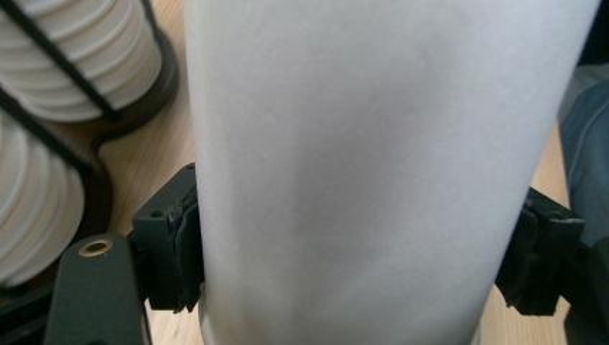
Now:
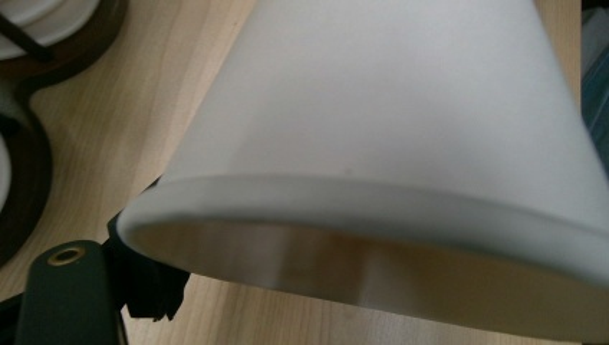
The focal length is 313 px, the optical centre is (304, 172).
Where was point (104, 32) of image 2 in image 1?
[159, 98]
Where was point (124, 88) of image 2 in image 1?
[171, 140]
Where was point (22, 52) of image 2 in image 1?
[100, 114]
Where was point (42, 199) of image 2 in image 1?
[103, 227]
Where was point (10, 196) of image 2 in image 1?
[82, 223]
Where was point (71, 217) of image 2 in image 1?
hidden
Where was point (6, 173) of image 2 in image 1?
[82, 204]
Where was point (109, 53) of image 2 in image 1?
[161, 114]
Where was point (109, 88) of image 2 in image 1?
[160, 140]
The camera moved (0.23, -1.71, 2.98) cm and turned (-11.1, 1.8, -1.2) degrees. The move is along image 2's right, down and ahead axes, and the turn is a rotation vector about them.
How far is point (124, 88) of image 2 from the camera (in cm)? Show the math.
Match in image 1: (171, 140)
Lens distortion: small
Corrected for the turn = (171, 140) rotated by (11.1, -1.8, 1.2) degrees = (155, 73)
Shift in x = 155 - 124 = 31 px
Pixels from centre = 155 - 304 = -149 px
Depth = (focal length * move right - pixels from centre * move ahead) / shift = (313 * 0.23 - (-149) * 2.98) / 31 = (71.99 - (-444.02)) / 31 = 516.01 / 31 = 16.6 cm
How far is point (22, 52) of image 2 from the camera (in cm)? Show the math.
Match in image 1: (100, 114)
Lens distortion: small
Corrected for the turn = (100, 114) rotated by (11.1, -1.8, 1.2) degrees = (75, 41)
Shift in x = 75 - 22 = 53 px
Pixels from centre = 75 - 304 = -229 px
Depth = (focal length * move right - pixels from centre * move ahead) / shift = (313 * 0.23 - (-229) * 2.98) / 53 = (71.99 - (-682.42)) / 53 = 754.41 / 53 = 14.2 cm
